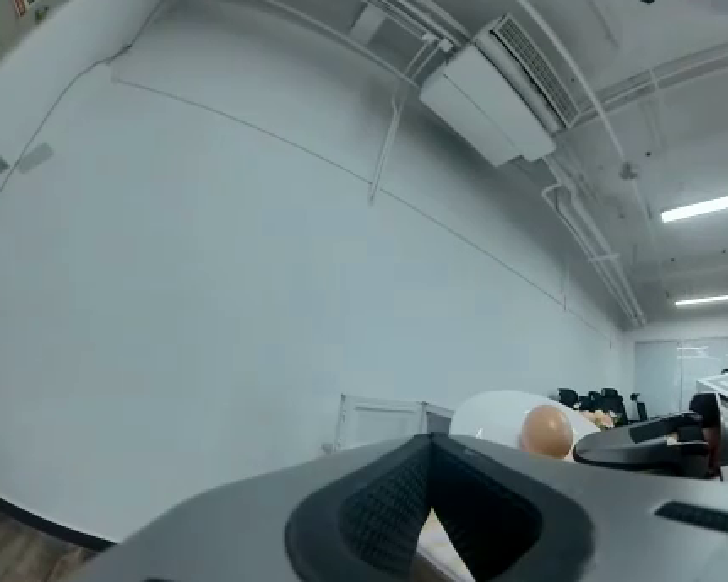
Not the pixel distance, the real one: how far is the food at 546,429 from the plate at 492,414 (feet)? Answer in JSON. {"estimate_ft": 0.2}
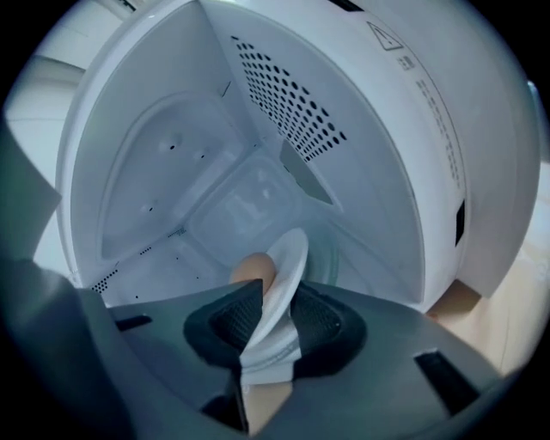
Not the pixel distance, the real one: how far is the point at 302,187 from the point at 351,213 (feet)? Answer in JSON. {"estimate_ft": 0.4}
